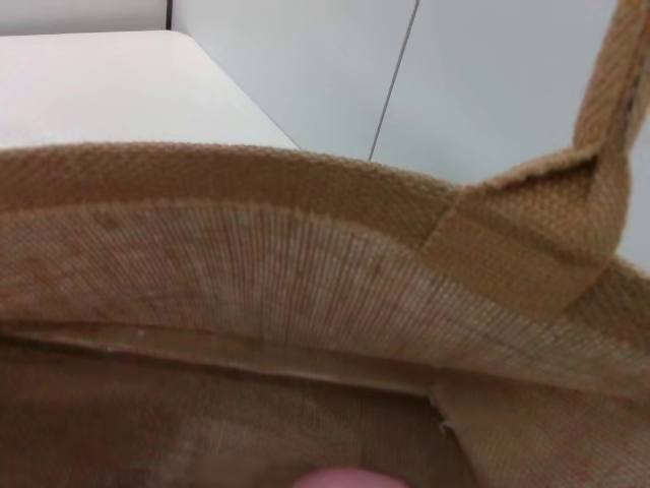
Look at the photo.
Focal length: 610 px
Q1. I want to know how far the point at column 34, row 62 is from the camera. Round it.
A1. 57 cm

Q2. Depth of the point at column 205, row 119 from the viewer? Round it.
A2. 56 cm

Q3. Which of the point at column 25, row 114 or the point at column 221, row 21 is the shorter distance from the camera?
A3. the point at column 25, row 114

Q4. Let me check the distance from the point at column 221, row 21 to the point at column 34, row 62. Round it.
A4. 18 cm

